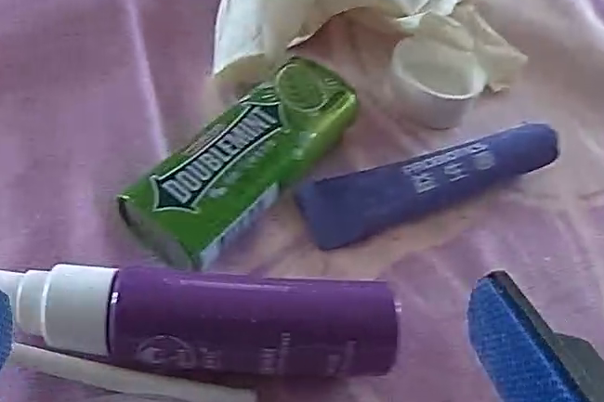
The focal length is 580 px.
Seen through the front of a slide of this image, which side holds the green Doublemint gum can at (188, 211), right or left?
Options: right | left
left

Where should a text box go to avoid covering the green Doublemint gum can at (188, 211), right or left?
Options: left | right
right

